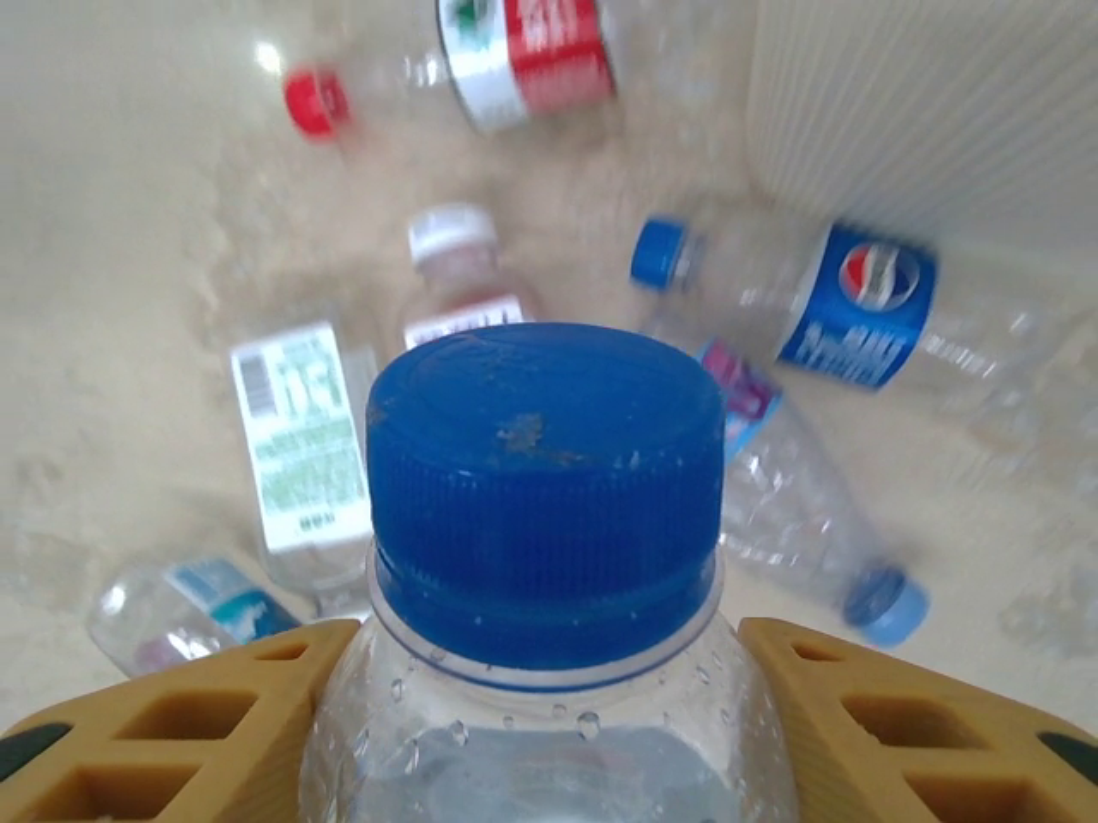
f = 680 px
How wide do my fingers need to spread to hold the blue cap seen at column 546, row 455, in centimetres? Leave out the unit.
3.5
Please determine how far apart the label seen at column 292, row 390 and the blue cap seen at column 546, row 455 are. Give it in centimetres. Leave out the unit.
26.7
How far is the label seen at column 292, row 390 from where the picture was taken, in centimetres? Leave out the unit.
30.2
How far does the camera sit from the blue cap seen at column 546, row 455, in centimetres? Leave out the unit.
6.1
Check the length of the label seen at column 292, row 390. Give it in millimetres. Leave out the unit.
94
